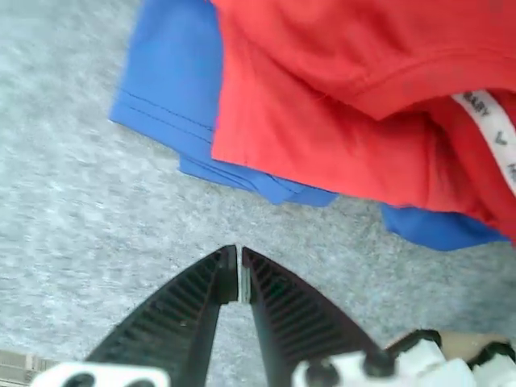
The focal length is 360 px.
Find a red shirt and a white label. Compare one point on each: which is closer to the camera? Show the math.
Red shirt: at (337, 104), depth ≈ 15.5 cm
White label: at (495, 125), depth ≈ 12.4 cm
Depths: 12.4 < 15.5
Closer to the camera: white label
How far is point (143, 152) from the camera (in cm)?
19.0
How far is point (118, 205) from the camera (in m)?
0.202
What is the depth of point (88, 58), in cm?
17.3
